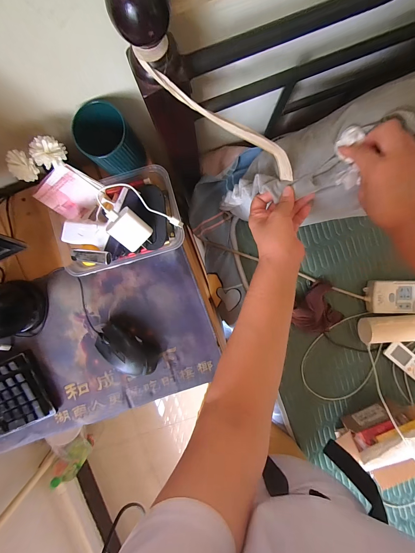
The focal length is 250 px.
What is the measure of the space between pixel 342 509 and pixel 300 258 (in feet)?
0.85

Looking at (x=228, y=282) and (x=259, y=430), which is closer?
(x=259, y=430)

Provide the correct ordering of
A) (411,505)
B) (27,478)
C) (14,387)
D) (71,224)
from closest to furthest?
(71,224)
(14,387)
(411,505)
(27,478)

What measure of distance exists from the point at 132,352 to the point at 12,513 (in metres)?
0.81

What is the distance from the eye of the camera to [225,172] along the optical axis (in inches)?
23.73

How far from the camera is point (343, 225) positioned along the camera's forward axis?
628mm

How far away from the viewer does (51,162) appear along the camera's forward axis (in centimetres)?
35.2

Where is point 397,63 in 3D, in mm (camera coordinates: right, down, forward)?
(359, -402, 479)

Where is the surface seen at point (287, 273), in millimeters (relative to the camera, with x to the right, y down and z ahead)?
(105, -4, 332)

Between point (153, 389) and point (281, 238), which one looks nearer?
point (281, 238)

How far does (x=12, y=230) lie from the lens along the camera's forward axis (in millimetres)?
466

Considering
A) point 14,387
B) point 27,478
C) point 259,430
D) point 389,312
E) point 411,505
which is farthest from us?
point 27,478

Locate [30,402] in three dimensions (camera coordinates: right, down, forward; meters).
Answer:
(-0.316, 0.224, 0.451)

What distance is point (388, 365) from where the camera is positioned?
64.8 cm

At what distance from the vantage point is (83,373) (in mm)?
469

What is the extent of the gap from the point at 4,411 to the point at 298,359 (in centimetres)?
63.4

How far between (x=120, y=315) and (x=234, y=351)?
24.9cm

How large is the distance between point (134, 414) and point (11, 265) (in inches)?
42.52

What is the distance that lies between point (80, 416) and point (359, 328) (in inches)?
26.16

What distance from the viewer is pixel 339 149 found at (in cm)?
35.4

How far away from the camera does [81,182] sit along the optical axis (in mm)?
401

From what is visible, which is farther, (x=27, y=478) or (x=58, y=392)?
(x=27, y=478)

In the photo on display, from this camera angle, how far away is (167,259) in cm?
46.0
